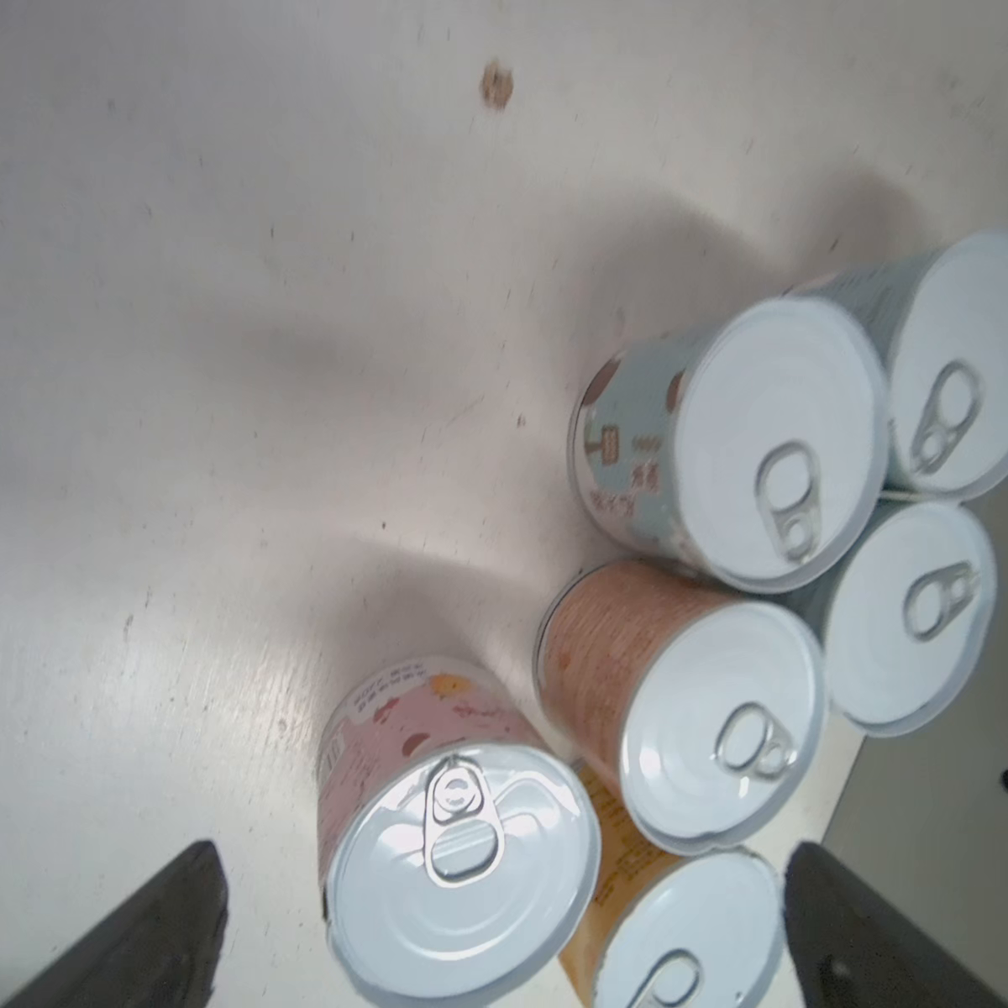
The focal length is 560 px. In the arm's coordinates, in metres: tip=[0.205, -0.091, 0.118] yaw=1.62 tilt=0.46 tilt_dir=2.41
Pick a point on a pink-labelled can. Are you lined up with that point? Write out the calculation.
Pink-labelled can: at (454, 880)
Going straight down, the gripper lands at: (418, 738)
Gap right in the picture ≈ 0.006 m
Gap up in the picture ≈ -0.033 m
Picture right, in the arm's axes = (cos(yaw), sin(yaw)) = (cos(1.62), sin(1.62)) = (-0.049, 0.999)
Picture up, in the arm's axes = (-sin(yaw), cos(yaw)) = (-0.999, -0.049)
Move = gap right × picture right + gap up × picture up = 0.006 × (-0.049, 0.999) + (-0.033) × (-0.999, -0.049) = (0.033, 0.008) m
New position = tip + move = (0.205, -0.091) + (0.033, 0.008) = (0.238, -0.083) m
Distance to move = √(0.033² + 0.008²) = 0.034 m
Lined up (within 0.02 m)? 0.034 ≥ 0.02, so no
